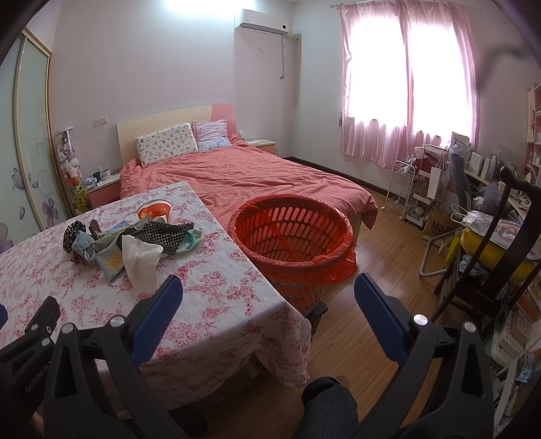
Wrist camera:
Operator: Quick one: depth of the spot at (140, 260)? I need it in cm. Write numbers in words.
Robot: twenty-seven centimetres
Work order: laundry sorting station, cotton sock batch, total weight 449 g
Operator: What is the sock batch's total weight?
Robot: 449 g
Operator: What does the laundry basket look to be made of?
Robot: It looks like it is made of plastic.
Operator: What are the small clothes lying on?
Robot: A table with a red-and-white patterned cloth
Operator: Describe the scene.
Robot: A bedroom has a bed with a coral cover, a window with pink curtains and a cluttered desk area on the right. In front, a pile of small garments lies on a table with a patterned cloth, next to a large red-orange basket. Black gripper parts show at the lower edges of the photo.
Operator: Between the basket at (290, 236) and the bed at (243, 179), which is at greater depth?
Robot: the bed
Operator: What's the camera depth reading for point (413, 300)? I need it in cm. Write numbers in words.
Robot: one hundred one centimetres
Operator: What's the distance from my viewpoint to point (168, 214)? I need it in cm. Write numbers in words.
Robot: forty-four centimetres
